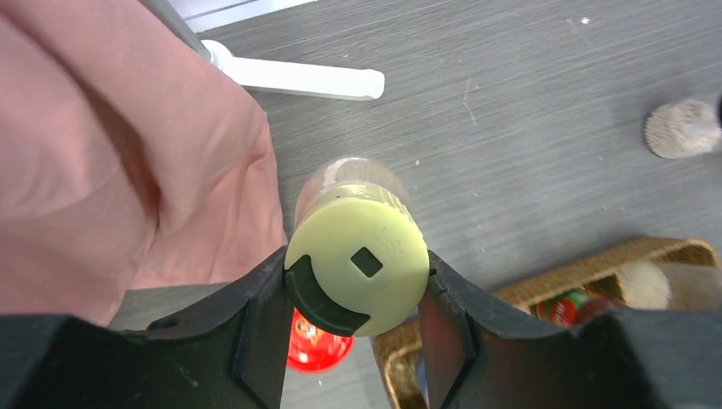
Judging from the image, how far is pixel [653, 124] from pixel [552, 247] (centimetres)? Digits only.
18.1
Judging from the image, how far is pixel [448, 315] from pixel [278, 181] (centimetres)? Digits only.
34.9
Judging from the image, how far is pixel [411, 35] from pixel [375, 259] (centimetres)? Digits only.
37.2
